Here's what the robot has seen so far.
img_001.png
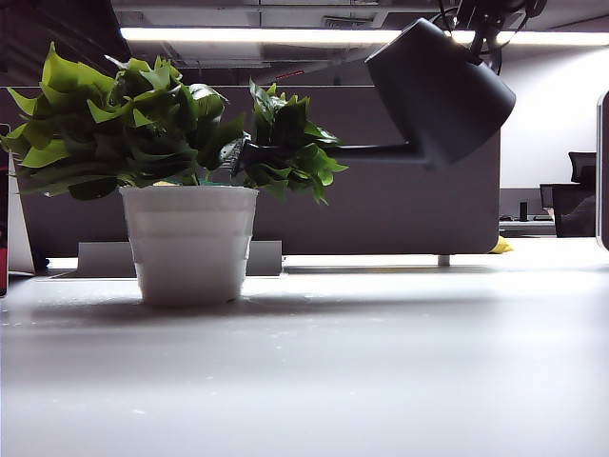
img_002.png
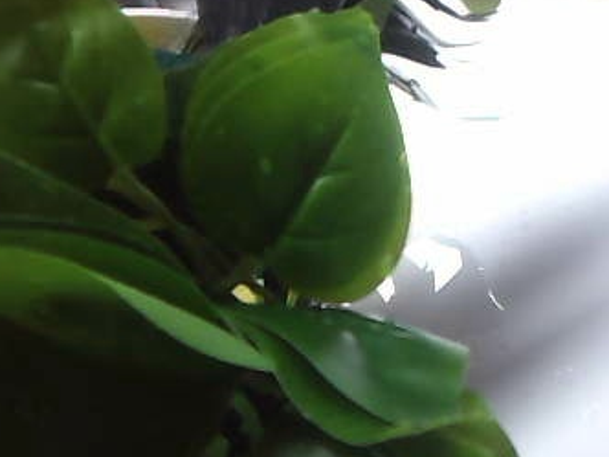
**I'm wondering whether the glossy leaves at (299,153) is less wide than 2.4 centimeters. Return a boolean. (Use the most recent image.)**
False

